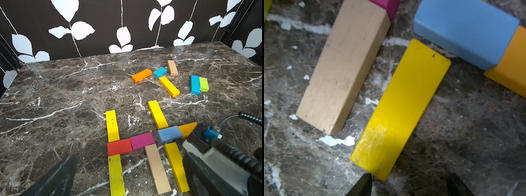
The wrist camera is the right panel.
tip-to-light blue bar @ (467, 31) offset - 0.04m right, 0.10m up, 0.03m forward
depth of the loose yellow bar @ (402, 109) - 0.08m
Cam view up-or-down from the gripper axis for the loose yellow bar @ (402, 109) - up
